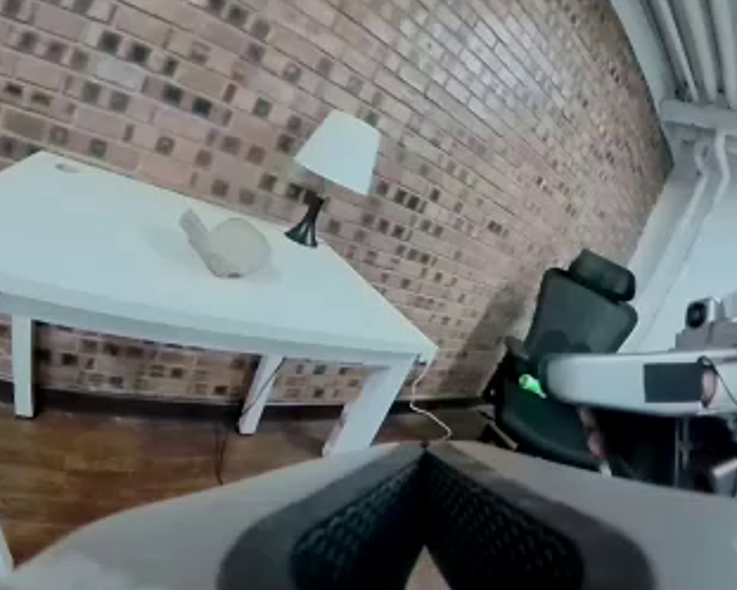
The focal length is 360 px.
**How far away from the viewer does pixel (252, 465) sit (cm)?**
Roughly 114.1 centimeters.

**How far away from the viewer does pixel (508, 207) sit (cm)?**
Roughly 146.2 centimeters.

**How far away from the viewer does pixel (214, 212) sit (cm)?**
Roughly 87.2 centimeters.

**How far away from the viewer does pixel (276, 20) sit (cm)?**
Roughly 75.8 centimeters.

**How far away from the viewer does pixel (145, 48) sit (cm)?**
Roughly 66.4 centimeters.

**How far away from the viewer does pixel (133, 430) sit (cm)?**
Roughly 102.3 centimeters.

